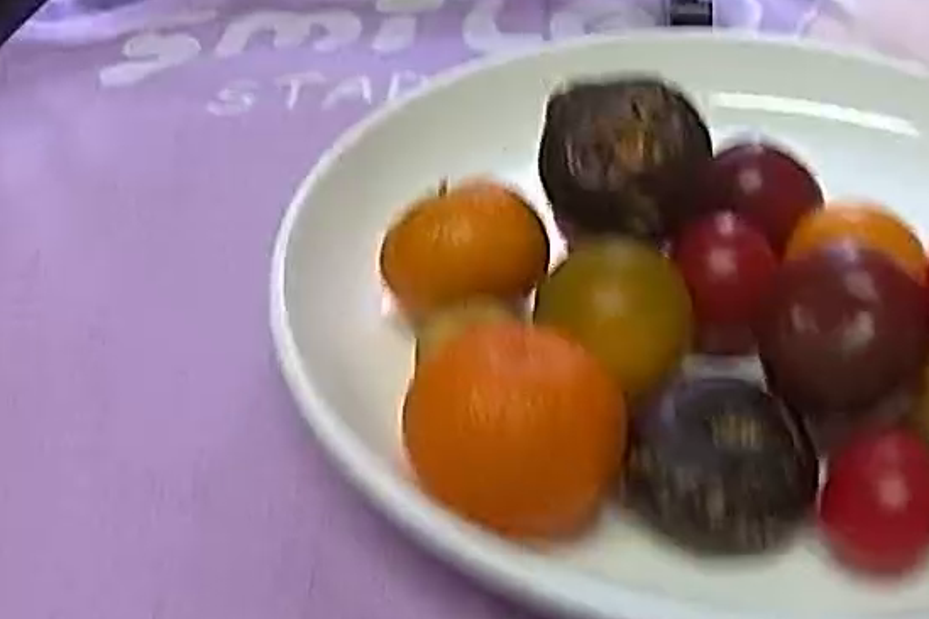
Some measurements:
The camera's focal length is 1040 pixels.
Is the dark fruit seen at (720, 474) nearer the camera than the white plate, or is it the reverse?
dark fruit
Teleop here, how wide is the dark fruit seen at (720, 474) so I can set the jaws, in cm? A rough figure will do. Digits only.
4
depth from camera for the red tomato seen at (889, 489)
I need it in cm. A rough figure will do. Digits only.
21
